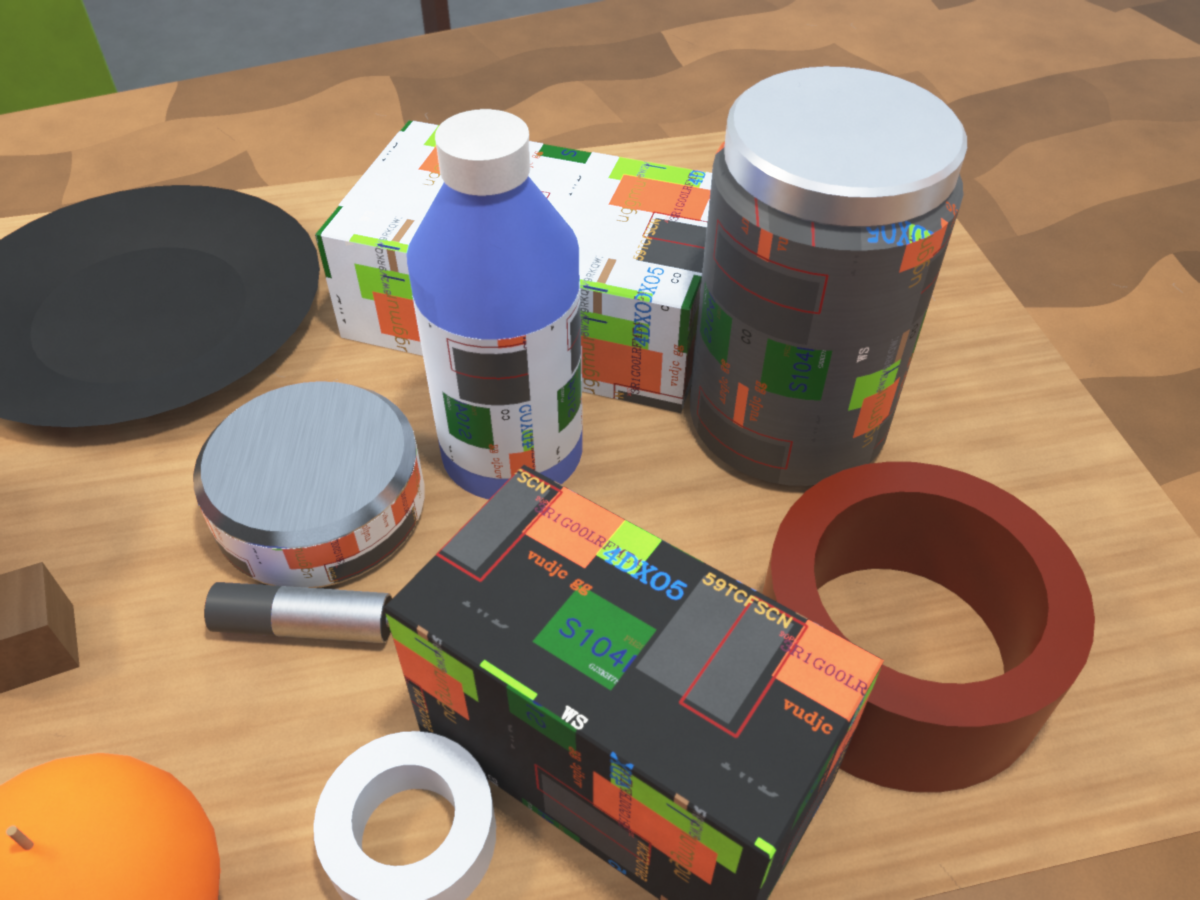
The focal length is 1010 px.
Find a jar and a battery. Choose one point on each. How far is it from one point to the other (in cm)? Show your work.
Jar: pixel (820, 267), depth: about 33.5 cm
Battery: pixel (297, 612), depth: about 36.4 cm
Gap in the image plane: about 21.7 cm
Depth gap = 36.4 - 33.5 = 2.9 cm
Straight-line distance = sqrt(gap in the image plane^2 + depth gap^2) = sqrt(21.7^2 + 2.9^2) = 21.9 cm
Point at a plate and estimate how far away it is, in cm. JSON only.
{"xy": [146, 302], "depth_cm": 49.7}
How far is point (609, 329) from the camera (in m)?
0.428
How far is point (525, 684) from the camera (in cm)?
27.5
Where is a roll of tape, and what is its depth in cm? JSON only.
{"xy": [971, 563], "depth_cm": 37.4}
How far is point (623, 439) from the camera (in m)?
0.442
